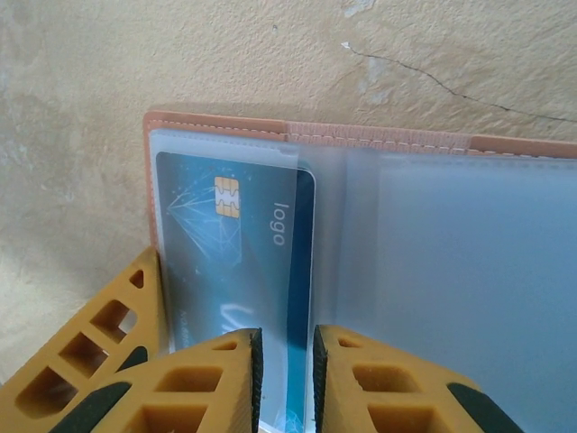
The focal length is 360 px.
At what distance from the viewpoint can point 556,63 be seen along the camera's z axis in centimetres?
6.7

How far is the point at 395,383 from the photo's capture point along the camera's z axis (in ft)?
0.237

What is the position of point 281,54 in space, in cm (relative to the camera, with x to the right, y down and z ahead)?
(-0.1, -4.2, 9.4)

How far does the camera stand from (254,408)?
88 mm

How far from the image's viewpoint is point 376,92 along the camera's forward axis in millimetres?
85

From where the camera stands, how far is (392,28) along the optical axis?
0.080 meters

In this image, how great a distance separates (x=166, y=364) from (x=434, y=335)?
6.5 centimetres

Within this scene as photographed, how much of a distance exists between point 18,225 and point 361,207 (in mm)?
193

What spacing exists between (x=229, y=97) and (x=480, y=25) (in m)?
0.066

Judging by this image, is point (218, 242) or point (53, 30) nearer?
point (218, 242)

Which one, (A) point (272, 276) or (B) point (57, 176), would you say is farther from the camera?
(B) point (57, 176)

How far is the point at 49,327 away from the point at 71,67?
14.9 cm

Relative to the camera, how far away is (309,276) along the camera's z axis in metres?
0.100

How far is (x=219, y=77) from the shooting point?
106 mm

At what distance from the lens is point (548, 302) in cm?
7.7

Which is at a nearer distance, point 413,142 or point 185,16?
point 413,142

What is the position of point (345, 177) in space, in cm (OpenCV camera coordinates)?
(1.6, -1.0, 9.3)
